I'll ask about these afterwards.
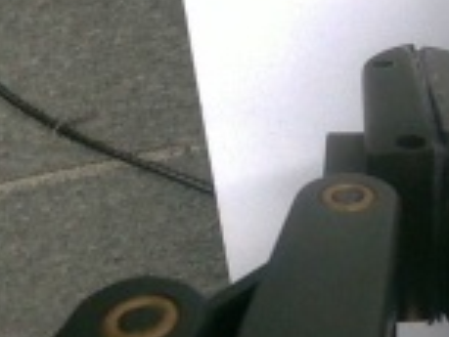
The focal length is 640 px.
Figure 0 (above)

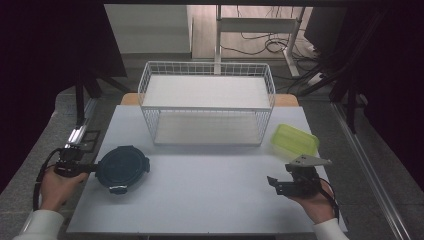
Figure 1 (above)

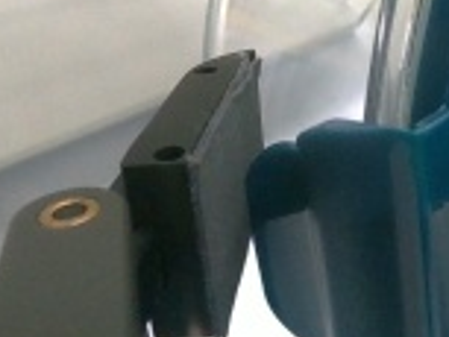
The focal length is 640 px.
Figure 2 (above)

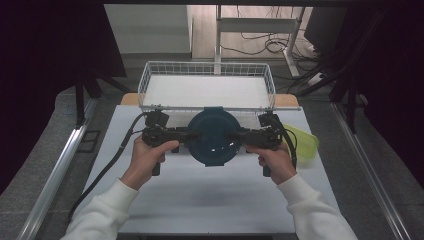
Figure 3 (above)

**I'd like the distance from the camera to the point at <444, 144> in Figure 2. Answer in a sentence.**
Relative to the camera, the point at <444, 144> in Figure 2 sits at a depth of 8.0 centimeters.

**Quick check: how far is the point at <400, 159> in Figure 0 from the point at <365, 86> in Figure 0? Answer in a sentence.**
The distance separating the point at <400, 159> in Figure 0 and the point at <365, 86> in Figure 0 is roughly 2.2 centimeters.

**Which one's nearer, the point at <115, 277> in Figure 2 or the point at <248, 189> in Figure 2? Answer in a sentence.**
Between the point at <115, 277> in Figure 2 and the point at <248, 189> in Figure 2, the one closer to the camera is the point at <115, 277> in Figure 2.

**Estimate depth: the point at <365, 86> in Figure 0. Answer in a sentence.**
Seen from the camera, the point at <365, 86> in Figure 0 lies at a depth of 9.9 centimeters.

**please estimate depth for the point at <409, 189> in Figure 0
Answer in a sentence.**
The point at <409, 189> in Figure 0 appears at a camera distance of 8.1 centimeters.

